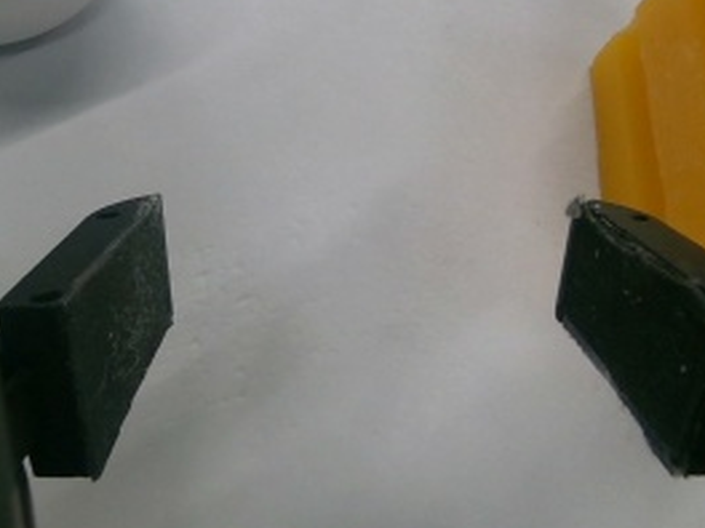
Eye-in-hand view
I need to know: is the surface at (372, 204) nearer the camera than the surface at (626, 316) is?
no

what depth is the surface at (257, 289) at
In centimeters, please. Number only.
15.0

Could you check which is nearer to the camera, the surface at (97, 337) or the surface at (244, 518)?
surface at (97, 337)

